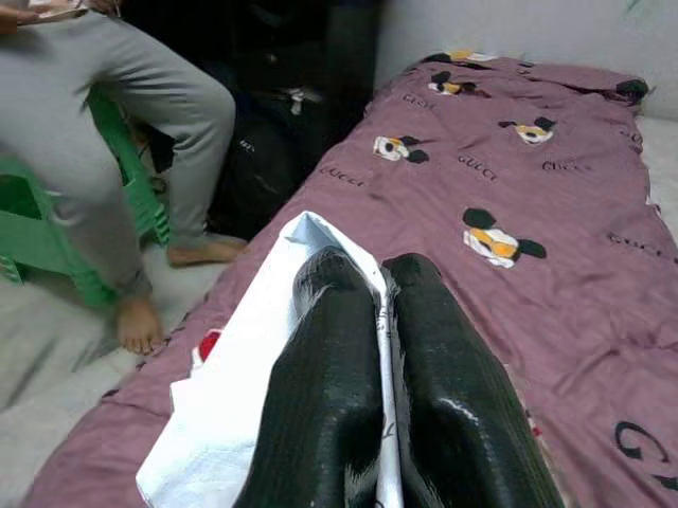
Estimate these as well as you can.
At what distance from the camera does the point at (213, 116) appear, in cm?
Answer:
97.8 centimeters
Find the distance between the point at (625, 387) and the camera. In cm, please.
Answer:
45.9 centimeters
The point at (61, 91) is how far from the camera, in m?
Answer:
0.813 meters
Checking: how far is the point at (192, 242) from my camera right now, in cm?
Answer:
114.9 centimeters
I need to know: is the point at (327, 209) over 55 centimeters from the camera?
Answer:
yes
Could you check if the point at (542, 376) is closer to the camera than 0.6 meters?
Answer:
yes
